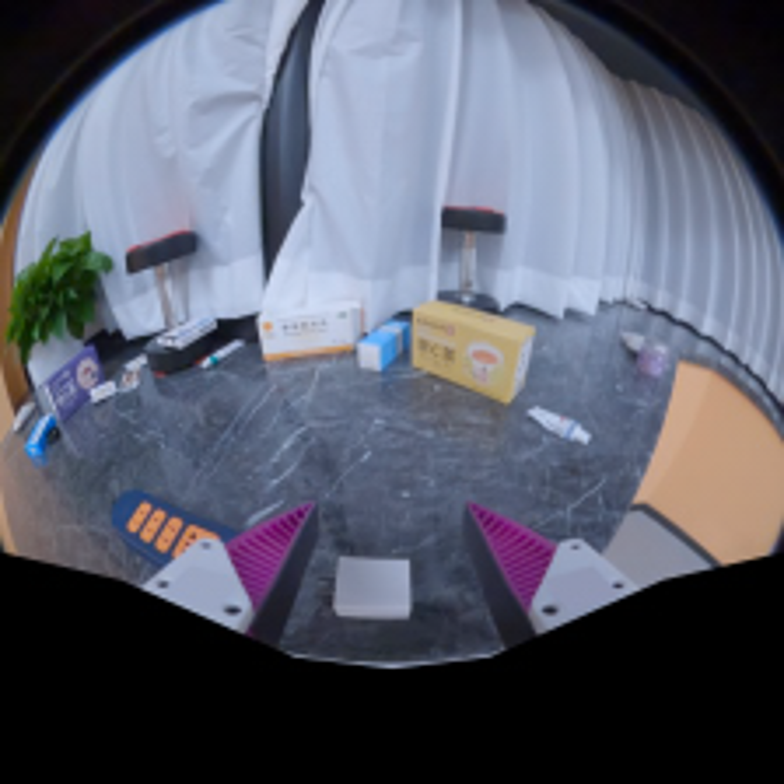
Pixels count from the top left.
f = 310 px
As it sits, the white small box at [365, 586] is 1 inch tall.
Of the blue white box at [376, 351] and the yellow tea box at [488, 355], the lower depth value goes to the yellow tea box.
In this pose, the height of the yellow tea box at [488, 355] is 4 inches.
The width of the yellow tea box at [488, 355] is 4 inches.
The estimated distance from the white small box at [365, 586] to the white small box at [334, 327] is 17 inches.
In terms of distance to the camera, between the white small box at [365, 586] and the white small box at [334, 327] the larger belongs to the white small box at [334, 327].
